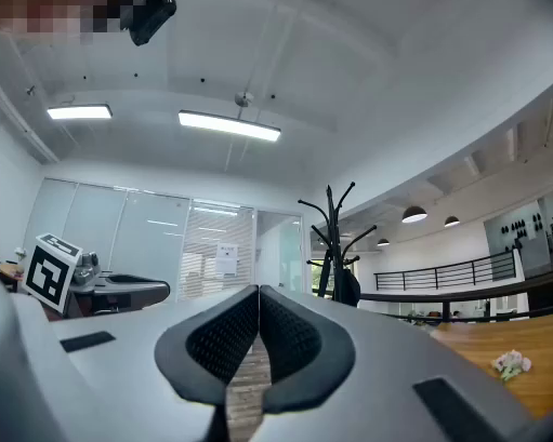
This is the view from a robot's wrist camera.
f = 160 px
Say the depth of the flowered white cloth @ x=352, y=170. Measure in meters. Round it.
no flowered white cloth visible
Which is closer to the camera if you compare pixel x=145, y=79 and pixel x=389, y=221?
pixel x=145, y=79
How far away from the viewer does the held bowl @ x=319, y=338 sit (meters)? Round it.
no held bowl in view
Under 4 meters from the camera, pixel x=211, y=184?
yes
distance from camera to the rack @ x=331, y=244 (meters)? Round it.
0.8 meters
